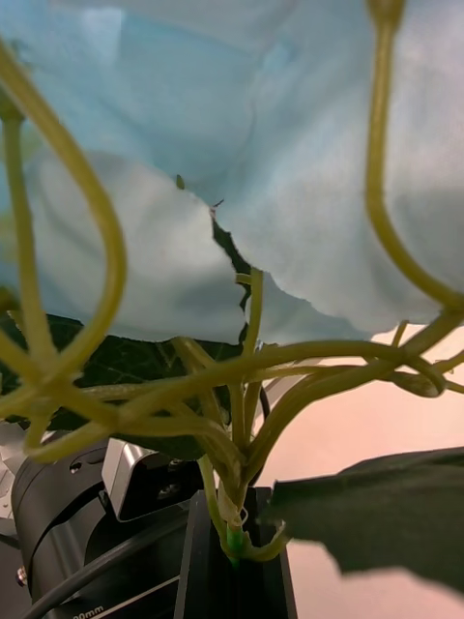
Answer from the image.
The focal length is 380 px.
How far would I have to move to get from the point at (x=337, y=411) to the point at (x=302, y=461) in a straight line? Use centimeters. Just the number. 7.7
Tell me how far into the scene the point at (x=392, y=401) sits, measured from the camera. Use centimeters. Just the number. 44.2
Give me the range from the camera to the point at (x=420, y=447). Use centimeters. Just the number. 38.7
Tell me how far into the scene the point at (x=406, y=415) sits, measured from the camera. Use centimeters. Just the number. 42.1
distance from camera to the point at (x=302, y=461)? Use centimeters. Just the number. 46.0
